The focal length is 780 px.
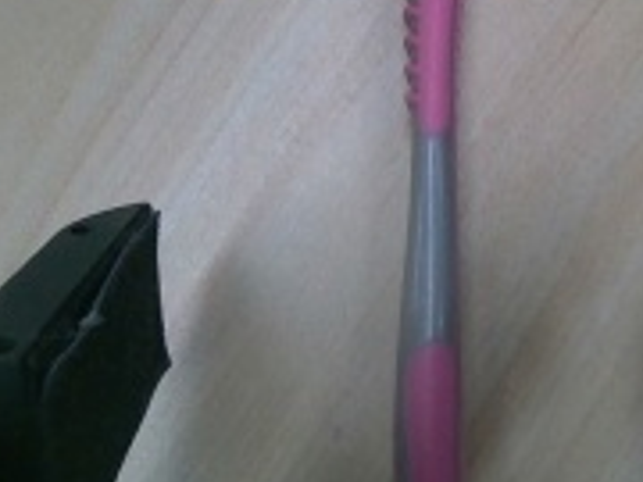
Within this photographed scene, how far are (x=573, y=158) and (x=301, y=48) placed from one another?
0.049m

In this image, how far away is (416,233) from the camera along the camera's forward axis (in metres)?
0.123

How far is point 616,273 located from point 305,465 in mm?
58

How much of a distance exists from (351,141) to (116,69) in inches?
1.66

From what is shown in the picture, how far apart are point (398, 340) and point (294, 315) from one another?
0.056 feet

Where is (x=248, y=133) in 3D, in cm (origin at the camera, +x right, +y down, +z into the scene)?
(-1.2, -1.8, 13.0)

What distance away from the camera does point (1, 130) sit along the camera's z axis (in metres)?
0.132

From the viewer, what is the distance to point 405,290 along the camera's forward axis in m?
0.124

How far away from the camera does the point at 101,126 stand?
0.131 m

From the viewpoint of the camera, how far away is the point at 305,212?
0.128 metres

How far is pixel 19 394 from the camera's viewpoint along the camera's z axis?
66 mm

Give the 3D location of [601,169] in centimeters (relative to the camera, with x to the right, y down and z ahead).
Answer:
(4.6, -1.2, 12.6)

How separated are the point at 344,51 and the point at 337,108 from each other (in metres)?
0.010

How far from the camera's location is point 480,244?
126 mm

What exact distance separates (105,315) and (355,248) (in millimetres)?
54

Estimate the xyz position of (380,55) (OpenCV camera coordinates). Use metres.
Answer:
(0.010, -0.032, 0.130)

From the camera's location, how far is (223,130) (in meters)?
0.130

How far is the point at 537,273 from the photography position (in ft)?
0.409
